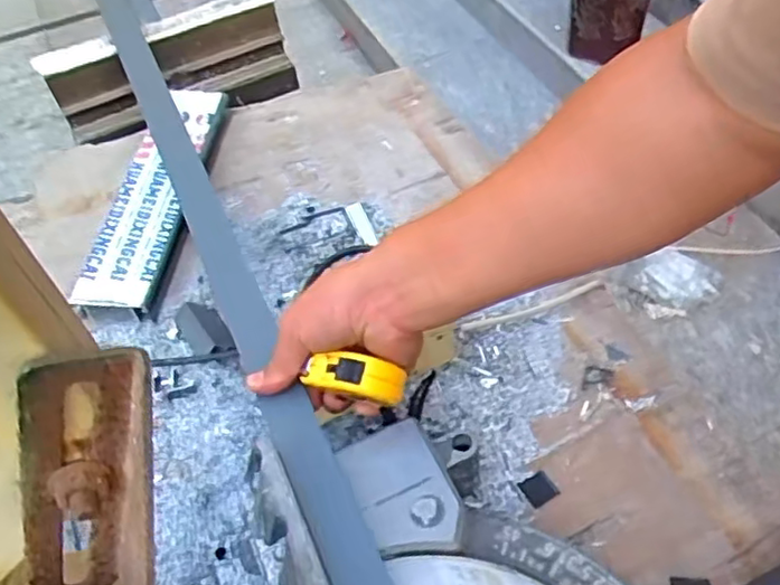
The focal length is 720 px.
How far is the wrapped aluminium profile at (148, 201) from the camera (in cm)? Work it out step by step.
Edge pixels: (199, 91), (107, 308)
True span ~ 26.4 cm
Apparent span = sqrt((199 - 107)**2 + (308 - 91)**2) = 236 px
Distance from the camera = focal length * true span / apparent span = 720 * 26.4 / 236 = 80.5 cm
